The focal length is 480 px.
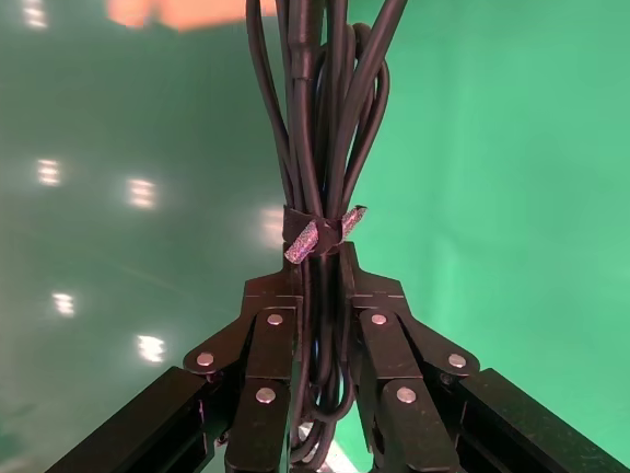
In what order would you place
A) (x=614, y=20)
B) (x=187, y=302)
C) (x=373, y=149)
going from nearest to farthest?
(x=614, y=20) → (x=373, y=149) → (x=187, y=302)

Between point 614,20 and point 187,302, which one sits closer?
point 614,20

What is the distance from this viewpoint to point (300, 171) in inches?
5.56

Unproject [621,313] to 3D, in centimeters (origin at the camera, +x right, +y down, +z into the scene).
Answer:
(20.3, 5.1, 32.1)

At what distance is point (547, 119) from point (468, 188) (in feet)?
0.223

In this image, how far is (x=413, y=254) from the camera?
1.287 ft

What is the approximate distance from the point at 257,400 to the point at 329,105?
8.5cm

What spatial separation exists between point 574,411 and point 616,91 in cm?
22.3

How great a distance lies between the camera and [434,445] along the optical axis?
8.2 cm

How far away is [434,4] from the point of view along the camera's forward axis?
0.339 meters

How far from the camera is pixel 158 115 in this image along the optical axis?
1.624 ft

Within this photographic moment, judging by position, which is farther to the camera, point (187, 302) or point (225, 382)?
point (187, 302)

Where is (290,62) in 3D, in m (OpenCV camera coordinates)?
(-0.007, -0.048, 0.133)

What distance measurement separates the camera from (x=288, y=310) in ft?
0.419

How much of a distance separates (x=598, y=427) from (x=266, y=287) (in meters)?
0.323

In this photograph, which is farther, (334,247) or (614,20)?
(614,20)

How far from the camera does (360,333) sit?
12.1 cm

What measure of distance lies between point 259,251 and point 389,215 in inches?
5.52

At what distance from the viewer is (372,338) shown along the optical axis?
0.115 meters

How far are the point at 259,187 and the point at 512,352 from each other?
25.7 centimetres

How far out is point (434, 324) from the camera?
0.397 metres

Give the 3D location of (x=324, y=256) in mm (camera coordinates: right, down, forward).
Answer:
(3, 6, 148)

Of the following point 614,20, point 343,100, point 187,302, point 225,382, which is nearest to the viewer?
point 225,382
